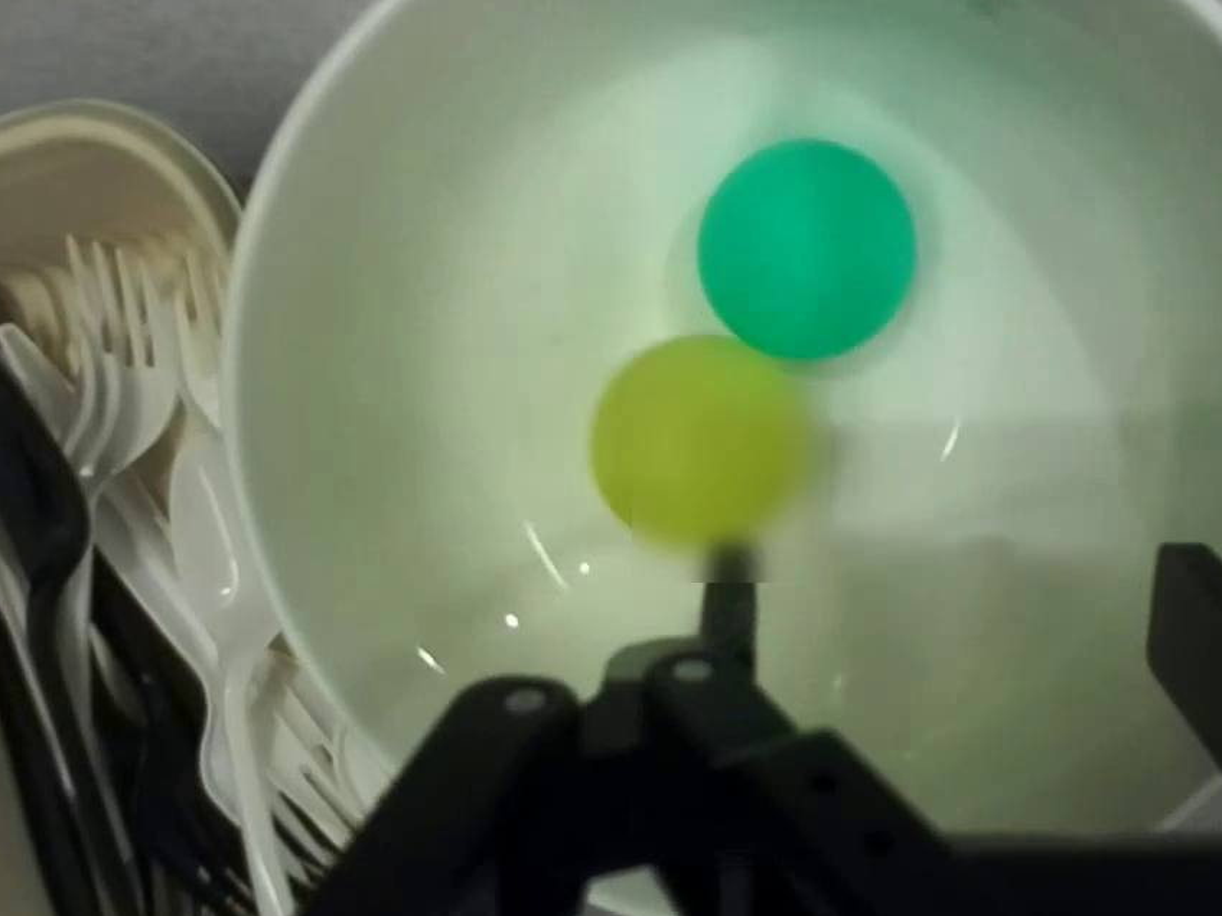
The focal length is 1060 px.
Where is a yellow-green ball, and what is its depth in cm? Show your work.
Pixel: (699, 440)
Opposite edges: (626, 525), (775, 359)
Size in the image = √((775 - 626)² + (525 - 359)²) = 223 px
True size ≈ 4.8 cm
Depth = focal length × true size / size in the image = 1060 × 4.8 / 223 = 22.8 cm
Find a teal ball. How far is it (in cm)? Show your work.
Pixel: (807, 250)
Opposite edges: (807, 139), (807, 361)
Size in the image = 361 - 139 = 222 px
True size ≈ 4.3 cm
Depth = focal length × true size / size in the image = 1060 × 4.3 / 222 = 20.5 cm
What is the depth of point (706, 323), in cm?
22.5
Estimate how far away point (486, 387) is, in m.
0.221
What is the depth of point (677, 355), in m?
0.224
